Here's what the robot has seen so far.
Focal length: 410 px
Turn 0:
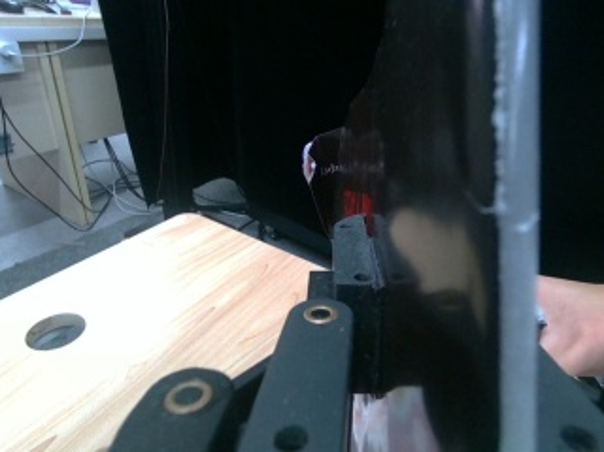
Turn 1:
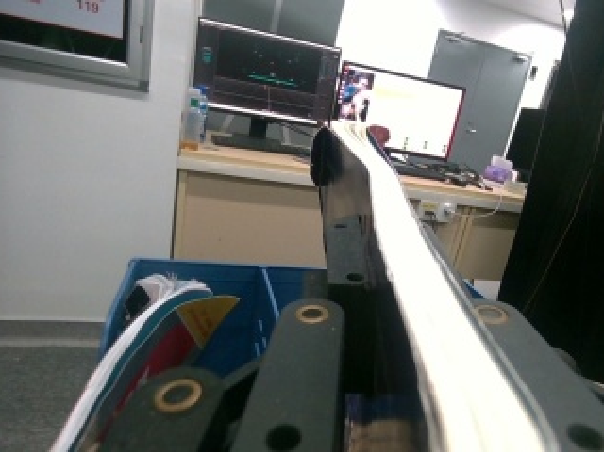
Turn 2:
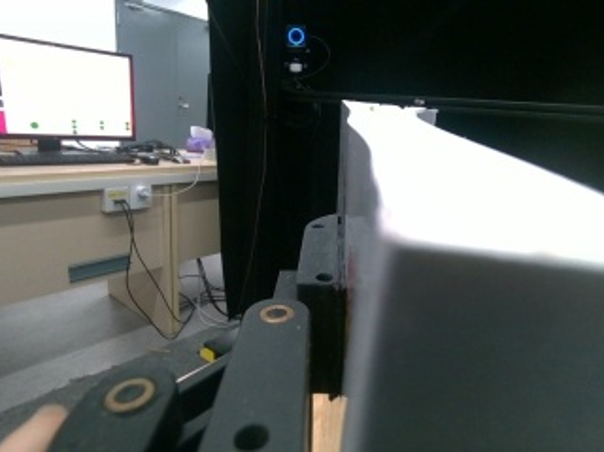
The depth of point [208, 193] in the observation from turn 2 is 181 cm.
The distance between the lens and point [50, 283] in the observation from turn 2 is 144 cm.
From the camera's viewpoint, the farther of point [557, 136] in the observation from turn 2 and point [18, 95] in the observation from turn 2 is point [18, 95] in the observation from turn 2.
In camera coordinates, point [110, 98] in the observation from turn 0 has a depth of 157 cm.
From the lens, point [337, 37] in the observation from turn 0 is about 114 cm away.
